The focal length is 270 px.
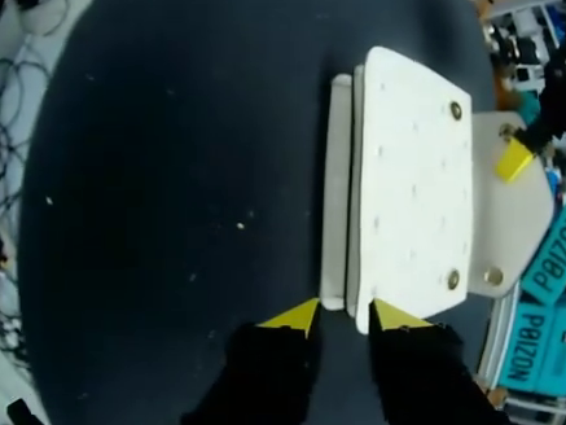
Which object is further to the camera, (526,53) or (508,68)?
(508,68)

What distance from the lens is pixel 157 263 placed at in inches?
6.01

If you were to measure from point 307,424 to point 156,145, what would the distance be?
26.2cm

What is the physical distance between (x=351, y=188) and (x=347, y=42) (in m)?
0.153

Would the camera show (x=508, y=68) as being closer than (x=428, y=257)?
No

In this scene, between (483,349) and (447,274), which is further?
(483,349)

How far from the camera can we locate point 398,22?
263mm

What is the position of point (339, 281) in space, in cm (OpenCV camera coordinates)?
(3.8, 4.9, 18.5)

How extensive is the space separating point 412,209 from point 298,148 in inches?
3.71

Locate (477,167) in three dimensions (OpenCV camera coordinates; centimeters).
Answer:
(18.6, -4.3, 21.5)

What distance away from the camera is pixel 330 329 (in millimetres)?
218

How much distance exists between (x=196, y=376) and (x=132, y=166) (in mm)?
140

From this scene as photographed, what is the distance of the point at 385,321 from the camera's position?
9.0 cm

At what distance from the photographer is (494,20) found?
1.958m

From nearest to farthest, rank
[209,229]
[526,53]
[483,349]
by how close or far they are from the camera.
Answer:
1. [209,229]
2. [483,349]
3. [526,53]

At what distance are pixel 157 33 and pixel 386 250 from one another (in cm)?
21.3

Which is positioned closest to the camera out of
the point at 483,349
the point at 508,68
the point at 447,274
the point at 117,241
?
the point at 117,241

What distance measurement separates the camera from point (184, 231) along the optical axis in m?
0.162

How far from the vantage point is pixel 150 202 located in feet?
0.494

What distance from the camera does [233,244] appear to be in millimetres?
178

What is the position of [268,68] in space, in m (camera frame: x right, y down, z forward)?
(-0.015, -0.106, 0.185)

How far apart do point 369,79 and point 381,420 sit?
377 mm

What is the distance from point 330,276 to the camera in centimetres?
18.9
